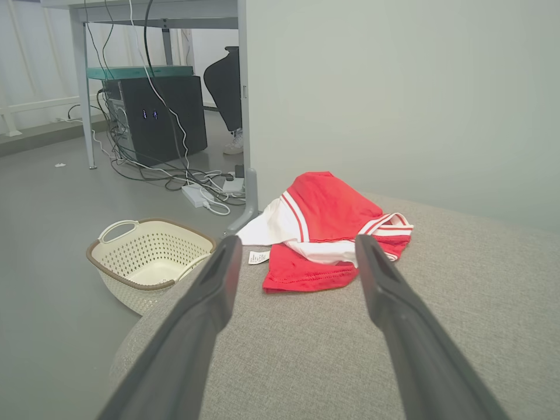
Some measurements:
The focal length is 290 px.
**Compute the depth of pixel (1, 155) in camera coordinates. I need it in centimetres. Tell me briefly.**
Pixel (1, 155) is at a depth of 193.8 centimetres.

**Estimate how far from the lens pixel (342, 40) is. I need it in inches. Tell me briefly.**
The z-distance from the camera to pixel (342, 40) is 29.2 inches.

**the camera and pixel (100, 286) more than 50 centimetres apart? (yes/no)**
yes

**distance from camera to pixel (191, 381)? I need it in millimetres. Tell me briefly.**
Along the camera's viewing axis, pixel (191, 381) is 61 millimetres out.

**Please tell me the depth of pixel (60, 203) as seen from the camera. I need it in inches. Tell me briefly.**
Pixel (60, 203) sits 54.3 inches from the camera.

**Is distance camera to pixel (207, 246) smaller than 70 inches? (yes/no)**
yes

